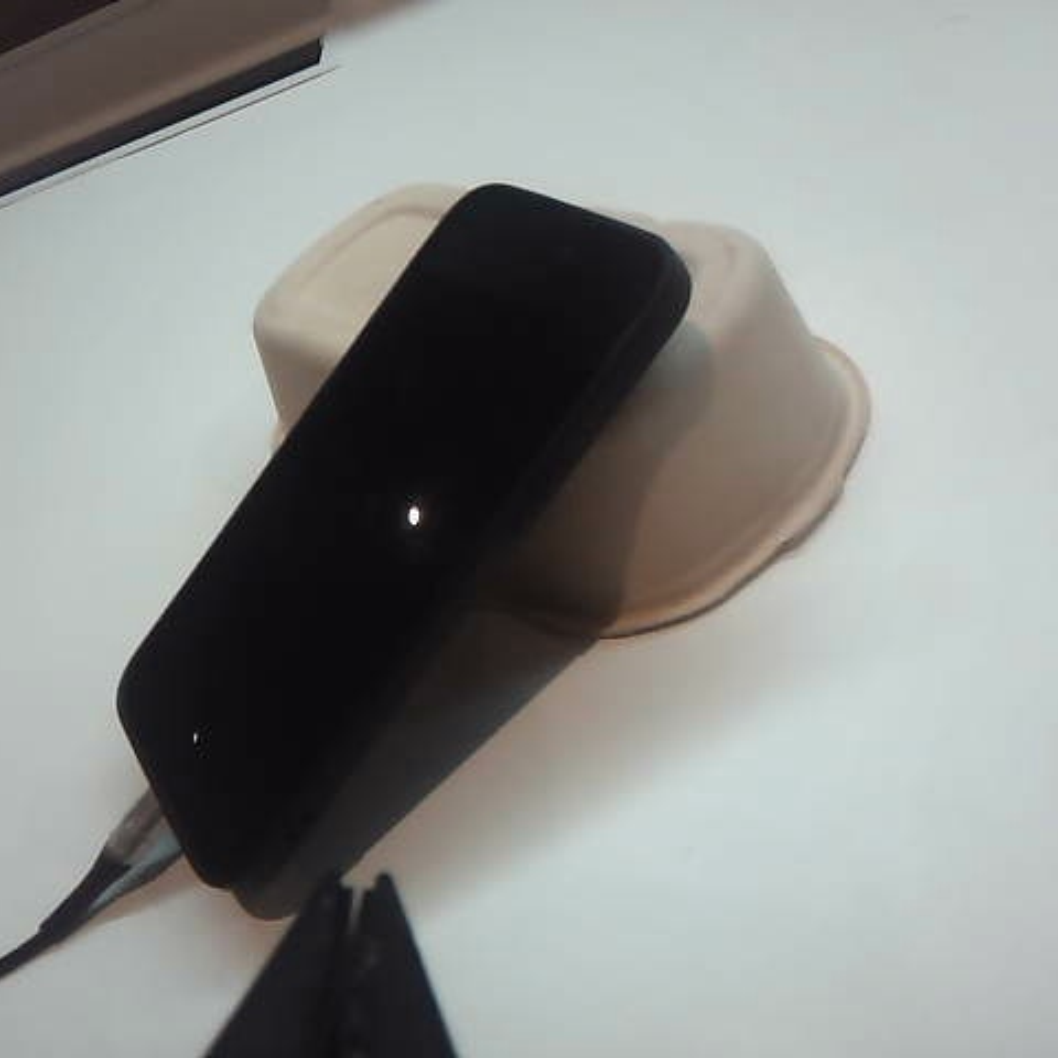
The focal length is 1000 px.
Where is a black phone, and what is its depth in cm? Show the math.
Location: (532, 309)
Endpoints: (165, 810), (600, 216)
Apparent size = √((600 − 165)² + (810 − 216)²) = 736 px
Actual size ≈ 16.0 cm
Depth = focal length × actual size / apparent size = 1000 × 16.0 / 736 = 21.7 cm
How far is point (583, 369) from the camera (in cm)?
20.2
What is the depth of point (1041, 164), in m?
0.294
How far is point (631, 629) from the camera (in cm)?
23.4
